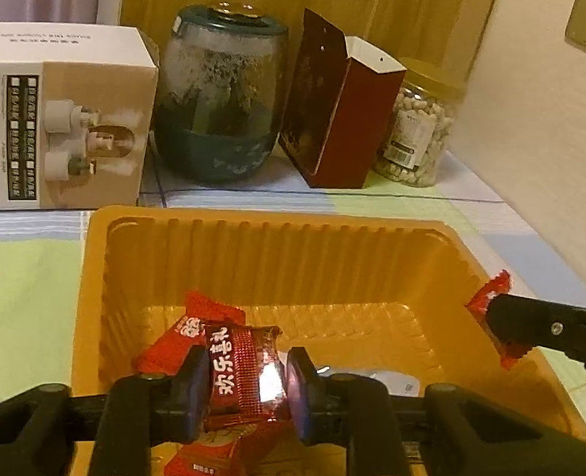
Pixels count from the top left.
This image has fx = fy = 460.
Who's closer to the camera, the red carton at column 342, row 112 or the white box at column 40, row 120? I'd say the white box.
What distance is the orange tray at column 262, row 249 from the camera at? The orange tray at column 262, row 249 sits about 12.4 inches away.
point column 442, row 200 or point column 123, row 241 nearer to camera Point column 123, row 241 is closer to the camera.
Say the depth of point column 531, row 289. 17.7 inches, roughly.
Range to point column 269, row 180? That's 19.1 inches.
